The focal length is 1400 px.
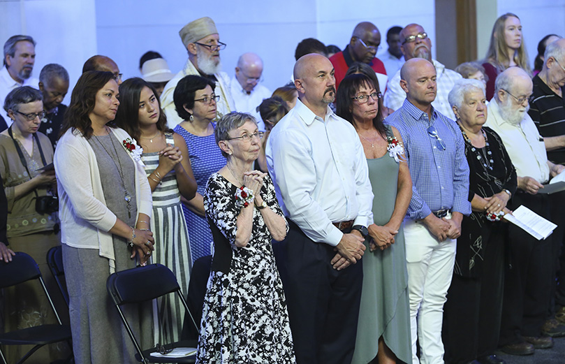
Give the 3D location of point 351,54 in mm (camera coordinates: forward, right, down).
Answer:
(12922, 637, -1171)

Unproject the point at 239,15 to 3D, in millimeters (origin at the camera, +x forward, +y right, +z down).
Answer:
(18766, -579, -2224)

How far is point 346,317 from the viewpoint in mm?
8086

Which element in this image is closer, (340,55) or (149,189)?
(149,189)

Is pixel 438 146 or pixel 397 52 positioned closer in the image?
pixel 438 146

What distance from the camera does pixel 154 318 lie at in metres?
8.52

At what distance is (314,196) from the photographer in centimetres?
796

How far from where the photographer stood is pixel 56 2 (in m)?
14.3

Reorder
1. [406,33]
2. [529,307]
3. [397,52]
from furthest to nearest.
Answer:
[397,52] → [406,33] → [529,307]

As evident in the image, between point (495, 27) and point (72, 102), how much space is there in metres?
6.93

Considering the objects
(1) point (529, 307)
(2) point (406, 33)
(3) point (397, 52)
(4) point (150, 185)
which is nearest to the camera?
(4) point (150, 185)

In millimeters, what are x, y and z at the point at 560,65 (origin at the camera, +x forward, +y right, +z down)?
(11961, 2371, -995)

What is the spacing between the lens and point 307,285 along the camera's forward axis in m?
7.78

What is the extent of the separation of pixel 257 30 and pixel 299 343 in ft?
37.6

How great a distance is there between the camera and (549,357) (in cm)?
1029

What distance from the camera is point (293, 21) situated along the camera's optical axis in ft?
62.2

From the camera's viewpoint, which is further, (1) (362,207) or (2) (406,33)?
(2) (406,33)

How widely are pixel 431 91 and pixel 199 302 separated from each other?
2107 millimetres

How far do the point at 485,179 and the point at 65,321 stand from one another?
308 cm

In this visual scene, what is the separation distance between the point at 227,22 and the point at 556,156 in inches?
299

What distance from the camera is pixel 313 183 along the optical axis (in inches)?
309

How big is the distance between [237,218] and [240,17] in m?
11.9

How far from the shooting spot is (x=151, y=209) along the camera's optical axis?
27.8 feet
